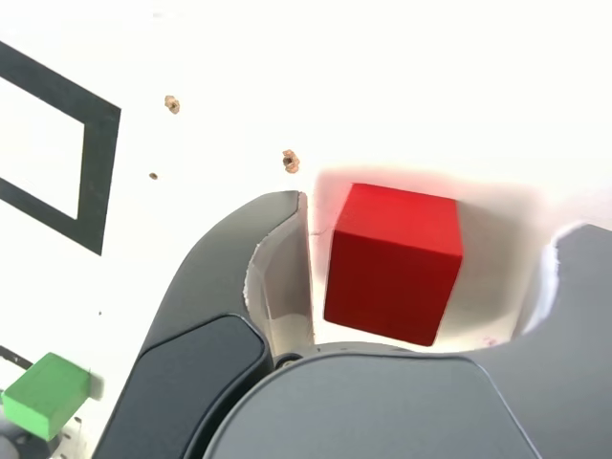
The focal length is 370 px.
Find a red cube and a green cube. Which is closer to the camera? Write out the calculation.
Red cube: at (396, 257), depth ≈ 11.7 cm
Green cube: at (45, 397), depth ≈ 27.2 cm
Compare the depths: 11.7 < 27.2
Closer: red cube
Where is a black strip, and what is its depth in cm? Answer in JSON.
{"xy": [20, 71], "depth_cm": 17.1}
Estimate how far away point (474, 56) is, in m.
0.12
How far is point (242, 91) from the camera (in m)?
0.14
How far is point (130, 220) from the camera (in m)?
0.20
